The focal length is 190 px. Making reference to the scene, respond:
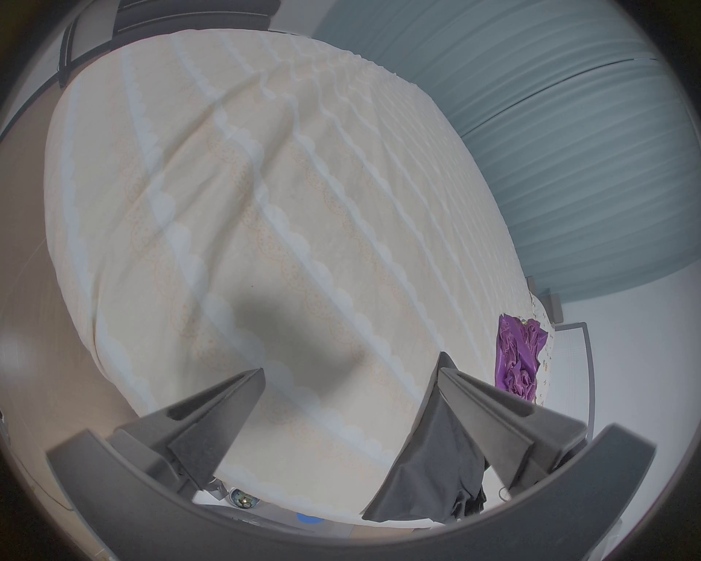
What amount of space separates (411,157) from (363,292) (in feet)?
0.946

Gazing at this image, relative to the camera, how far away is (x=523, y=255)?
1229mm

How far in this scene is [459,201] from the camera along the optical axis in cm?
40.8

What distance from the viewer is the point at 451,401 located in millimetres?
75

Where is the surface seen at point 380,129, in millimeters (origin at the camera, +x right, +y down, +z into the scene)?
(54, -255, 266)

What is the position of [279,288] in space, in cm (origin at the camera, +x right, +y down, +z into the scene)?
(-4.9, 0.6, 12.9)

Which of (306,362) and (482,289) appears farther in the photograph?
(482,289)

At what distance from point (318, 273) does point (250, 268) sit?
5.2 cm

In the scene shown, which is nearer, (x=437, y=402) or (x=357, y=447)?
(x=357, y=447)

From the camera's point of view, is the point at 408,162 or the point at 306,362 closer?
the point at 306,362

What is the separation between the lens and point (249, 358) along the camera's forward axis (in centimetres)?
10.7

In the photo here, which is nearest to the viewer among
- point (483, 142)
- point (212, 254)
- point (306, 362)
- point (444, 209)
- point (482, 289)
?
point (212, 254)

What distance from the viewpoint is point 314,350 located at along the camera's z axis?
0.439ft

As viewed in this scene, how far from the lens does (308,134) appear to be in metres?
0.171

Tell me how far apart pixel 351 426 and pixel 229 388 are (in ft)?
0.378

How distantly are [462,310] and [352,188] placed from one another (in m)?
0.258

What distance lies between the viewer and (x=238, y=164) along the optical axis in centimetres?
12.1

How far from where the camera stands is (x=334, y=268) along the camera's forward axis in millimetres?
159

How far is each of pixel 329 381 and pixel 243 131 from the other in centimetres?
22.3

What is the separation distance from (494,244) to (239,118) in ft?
2.459

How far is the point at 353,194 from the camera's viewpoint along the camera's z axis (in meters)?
0.193

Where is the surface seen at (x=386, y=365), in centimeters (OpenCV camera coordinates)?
(3.5, 8.0, 16.9)

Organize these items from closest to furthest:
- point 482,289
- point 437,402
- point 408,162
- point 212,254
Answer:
point 212,254, point 437,402, point 408,162, point 482,289
